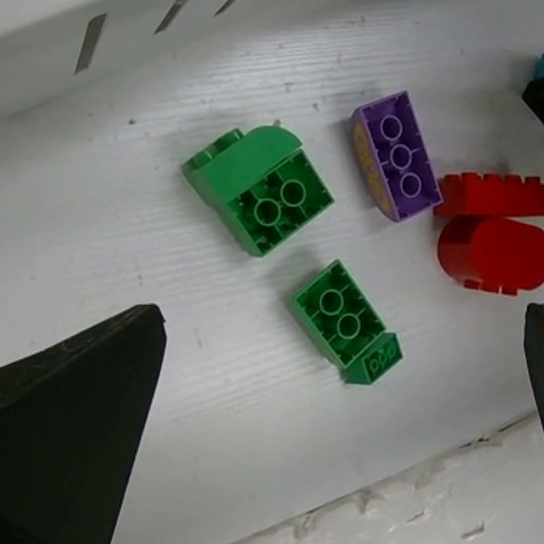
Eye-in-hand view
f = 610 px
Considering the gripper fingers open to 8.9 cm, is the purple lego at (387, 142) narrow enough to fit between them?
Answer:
Yes.
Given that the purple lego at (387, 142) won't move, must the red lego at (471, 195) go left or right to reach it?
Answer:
Left.
